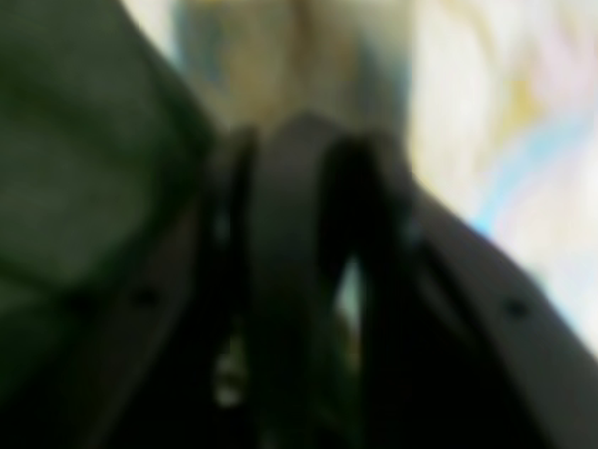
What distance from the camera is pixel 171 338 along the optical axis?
80 mm

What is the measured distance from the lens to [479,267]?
0.280ft

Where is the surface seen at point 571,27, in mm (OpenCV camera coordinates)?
(37, -26, 104)

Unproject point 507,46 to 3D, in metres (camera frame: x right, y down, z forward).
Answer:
(0.028, -0.024, 0.105)

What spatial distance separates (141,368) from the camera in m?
0.073

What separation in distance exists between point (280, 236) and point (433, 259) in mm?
18

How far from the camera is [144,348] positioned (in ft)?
0.251

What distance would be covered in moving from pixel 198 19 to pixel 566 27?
1.95 inches

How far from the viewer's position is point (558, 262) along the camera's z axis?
0.115 metres

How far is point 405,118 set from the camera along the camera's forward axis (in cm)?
10.8

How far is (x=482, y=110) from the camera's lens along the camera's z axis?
0.108 meters

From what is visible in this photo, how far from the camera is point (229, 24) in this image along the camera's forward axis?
105 mm

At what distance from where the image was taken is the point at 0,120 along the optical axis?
0.117 meters

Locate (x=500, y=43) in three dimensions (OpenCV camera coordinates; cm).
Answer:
(2.7, -2.4, 10.5)
